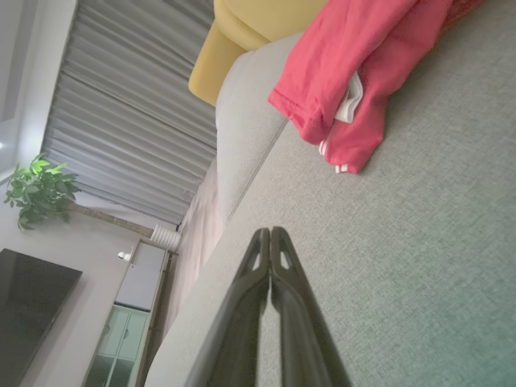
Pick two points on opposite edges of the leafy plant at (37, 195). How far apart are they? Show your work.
True size ≈ 68.9 cm
Edge pixels: (17, 206), (76, 175)
Apparent size = √((76 - 17)² + (206 - 175)²) = 67 px
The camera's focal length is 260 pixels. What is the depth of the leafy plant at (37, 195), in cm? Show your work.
Depth = focal length × true size / apparent size = 260 × 68.9 / 67 = 267.4 cm
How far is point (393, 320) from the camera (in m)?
0.144
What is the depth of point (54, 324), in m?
2.180
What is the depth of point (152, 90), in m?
3.312
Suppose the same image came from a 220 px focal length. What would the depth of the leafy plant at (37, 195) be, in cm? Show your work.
Depth = focal length × true size / apparent size = 220 × 68.9 / 67 = 226.2 cm
